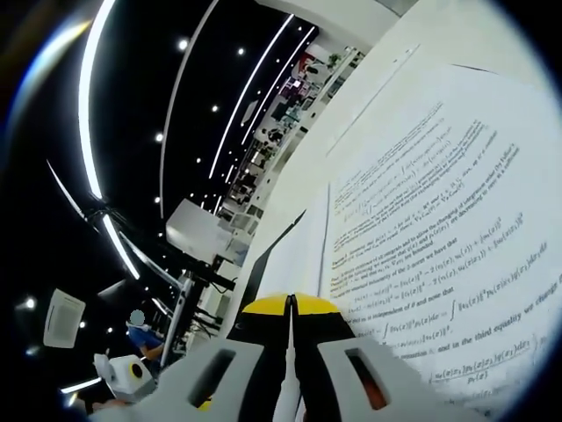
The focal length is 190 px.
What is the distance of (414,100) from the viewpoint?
0.146 m

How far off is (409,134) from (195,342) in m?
1.791

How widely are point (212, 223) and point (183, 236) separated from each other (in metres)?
0.819

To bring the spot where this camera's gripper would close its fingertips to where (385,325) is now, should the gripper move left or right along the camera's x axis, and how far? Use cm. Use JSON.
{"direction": "right", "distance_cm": 4.9}

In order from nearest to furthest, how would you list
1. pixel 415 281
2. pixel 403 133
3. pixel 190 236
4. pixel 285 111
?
pixel 415 281 → pixel 403 133 → pixel 190 236 → pixel 285 111

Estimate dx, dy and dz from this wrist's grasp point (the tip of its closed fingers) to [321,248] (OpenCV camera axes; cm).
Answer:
(3.3, -2.6, 7.4)

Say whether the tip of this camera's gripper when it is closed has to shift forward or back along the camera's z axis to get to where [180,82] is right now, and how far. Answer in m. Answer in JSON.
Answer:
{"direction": "forward", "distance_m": 1.829}

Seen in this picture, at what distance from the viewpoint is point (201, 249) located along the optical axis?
4.195 meters

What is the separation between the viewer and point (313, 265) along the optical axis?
0.196 metres

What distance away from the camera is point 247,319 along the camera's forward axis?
77 mm

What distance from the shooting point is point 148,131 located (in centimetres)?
227.5

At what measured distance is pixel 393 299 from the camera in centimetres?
8.3

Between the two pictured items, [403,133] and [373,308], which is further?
[403,133]

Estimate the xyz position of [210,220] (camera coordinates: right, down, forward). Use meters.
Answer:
(-2.014, 0.125, 4.537)

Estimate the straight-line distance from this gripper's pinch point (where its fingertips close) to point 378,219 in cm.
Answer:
8.9

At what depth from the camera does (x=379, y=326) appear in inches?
3.18

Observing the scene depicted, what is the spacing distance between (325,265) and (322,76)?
14.743 ft

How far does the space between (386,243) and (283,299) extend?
7.7 cm

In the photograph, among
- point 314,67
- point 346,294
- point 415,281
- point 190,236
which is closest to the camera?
point 415,281

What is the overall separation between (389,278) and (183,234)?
4805 mm

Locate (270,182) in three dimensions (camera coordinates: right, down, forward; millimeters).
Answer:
(-248, -482, 2684)

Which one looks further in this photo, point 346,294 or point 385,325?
point 346,294

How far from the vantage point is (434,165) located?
95mm

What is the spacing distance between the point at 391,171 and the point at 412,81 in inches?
6.99

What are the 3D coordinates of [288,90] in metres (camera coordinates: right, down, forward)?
(0.015, -3.297, 4.138)

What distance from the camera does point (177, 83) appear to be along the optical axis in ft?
6.317

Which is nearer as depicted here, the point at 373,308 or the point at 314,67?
the point at 373,308
